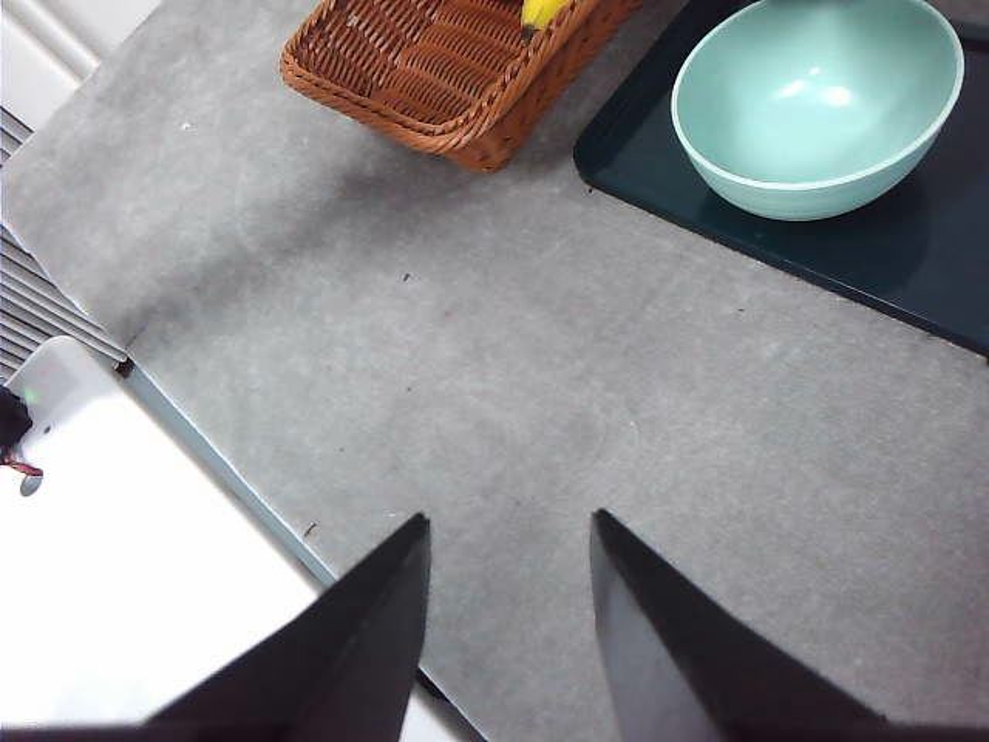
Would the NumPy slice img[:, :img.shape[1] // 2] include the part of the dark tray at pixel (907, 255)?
no

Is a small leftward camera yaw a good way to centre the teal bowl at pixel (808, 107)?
no

